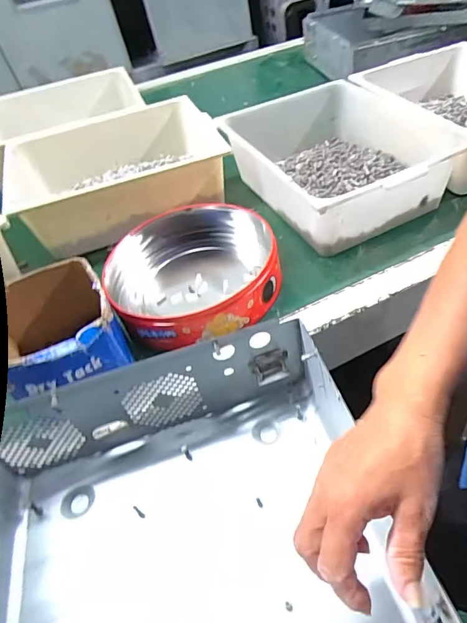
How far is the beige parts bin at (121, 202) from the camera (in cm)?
79.1
